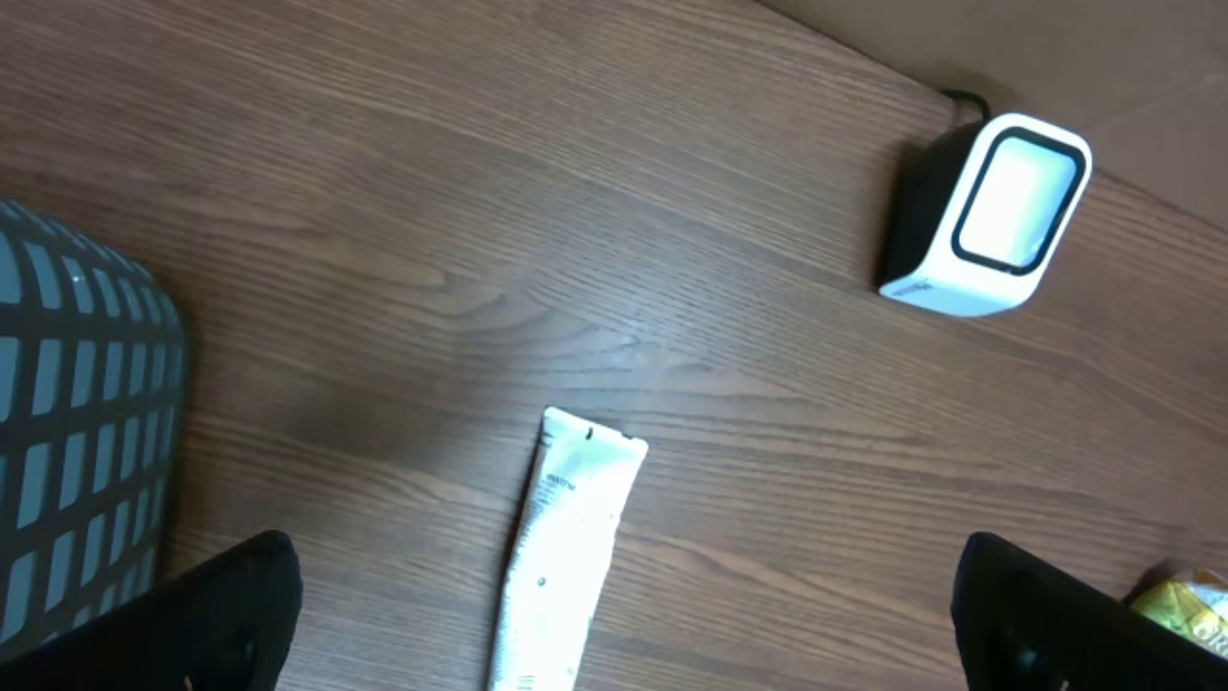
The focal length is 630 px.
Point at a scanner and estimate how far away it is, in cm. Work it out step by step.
Pixel: (989, 215)
Opposite edges: (949, 312), (1015, 114)
Size in pixels = sqrt((1015 - 949)^2 + (312 - 114)^2) = 209 px
Physical size: about 13.5 cm
Depth = focal length * physical size / size in pixels = 630 * 13.5 / 209 = 40.7 cm
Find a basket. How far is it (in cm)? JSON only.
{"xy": [77, 461], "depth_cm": 23.9}
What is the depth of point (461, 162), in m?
0.390
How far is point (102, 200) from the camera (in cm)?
34.5
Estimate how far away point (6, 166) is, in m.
0.335
